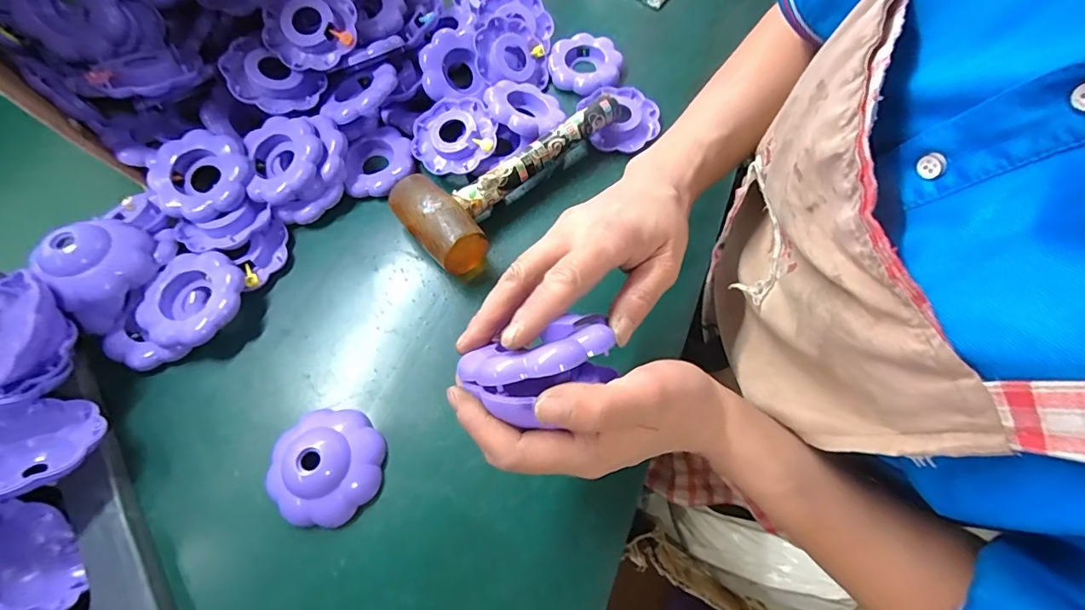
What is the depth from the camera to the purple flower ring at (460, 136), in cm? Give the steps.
Opposite edges: (412, 138), (496, 138)
Real size parallel to the image plane ≈ 8.4 cm
Apparent size = 496 - 412 = 84 px
Focal length ≈ 470 px
Distance from the camera = focal length * real size / apparent size = 470 * 8.4 / 84 = 47.0 cm
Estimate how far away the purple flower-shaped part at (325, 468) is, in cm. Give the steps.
Opposite edges: (265, 475), (382, 475)
Real size parallel to the image plane ≈ 8.8 cm
Apparent size = 382 - 265 = 117 px
Distance from the camera = focal length * real size / apparent size = 470 * 8.8 / 117 = 35.4 cm
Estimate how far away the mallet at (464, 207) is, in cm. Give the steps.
Opposite edges: (437, 263), (606, 94)
Real size parallel to the image plane ≈ 22.9 cm
Apparent size = sqrt((606 - 437)^2 + (263 - 94)^2) = 239 px
Distance from the camera = focal length * real size / apparent size = 470 * 22.9 / 239 = 45.0 cm
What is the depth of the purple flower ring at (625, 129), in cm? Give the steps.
Opposite edges: (576, 108), (659, 109)
Real size parallel to the image plane ≈ 8.7 cm
Apparent size = sqrt((659 - 576)^2 + (109 - 108)^2) = 83 px
Distance from the camera = focal length * real size / apparent size = 470 * 8.7 / 83 = 49.3 cm
